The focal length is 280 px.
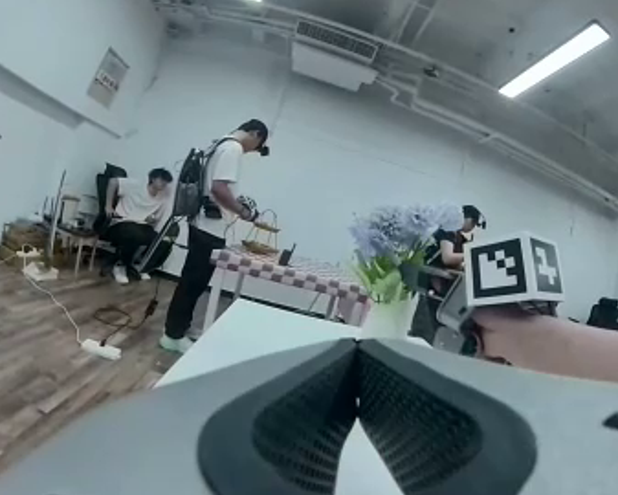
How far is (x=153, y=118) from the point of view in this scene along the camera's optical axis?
3.264m

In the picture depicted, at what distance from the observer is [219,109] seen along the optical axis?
3290mm

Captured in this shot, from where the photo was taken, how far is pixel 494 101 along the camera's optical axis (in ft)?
10.042

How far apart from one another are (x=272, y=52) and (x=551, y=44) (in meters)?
3.534

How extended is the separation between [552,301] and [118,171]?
394.4 cm

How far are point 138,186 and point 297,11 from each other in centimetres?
254.5

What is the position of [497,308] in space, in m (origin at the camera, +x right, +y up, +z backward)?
(0.174, -0.063, -0.224)

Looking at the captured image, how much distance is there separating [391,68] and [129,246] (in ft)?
11.924

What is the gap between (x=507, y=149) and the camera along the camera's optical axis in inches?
126.78

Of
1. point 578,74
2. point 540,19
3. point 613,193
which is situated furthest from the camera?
point 613,193

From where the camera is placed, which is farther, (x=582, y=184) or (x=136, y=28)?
(x=582, y=184)

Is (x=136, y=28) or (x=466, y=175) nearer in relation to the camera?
(x=136, y=28)

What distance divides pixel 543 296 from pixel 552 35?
144.79 inches

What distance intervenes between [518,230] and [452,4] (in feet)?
10.797

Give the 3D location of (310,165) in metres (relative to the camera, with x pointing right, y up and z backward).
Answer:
(0.007, 1.028, -3.407)

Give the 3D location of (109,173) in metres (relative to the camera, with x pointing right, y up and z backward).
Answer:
(-2.388, 0.795, -2.929)

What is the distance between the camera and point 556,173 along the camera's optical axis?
3.196 meters

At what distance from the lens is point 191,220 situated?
5.960 feet

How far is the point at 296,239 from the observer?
3501mm

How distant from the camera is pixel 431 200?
11.336ft

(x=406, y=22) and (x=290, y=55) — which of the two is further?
(x=290, y=55)

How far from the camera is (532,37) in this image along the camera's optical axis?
191.6 cm

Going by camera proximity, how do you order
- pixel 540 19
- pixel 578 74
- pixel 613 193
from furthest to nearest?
1. pixel 613 193
2. pixel 578 74
3. pixel 540 19
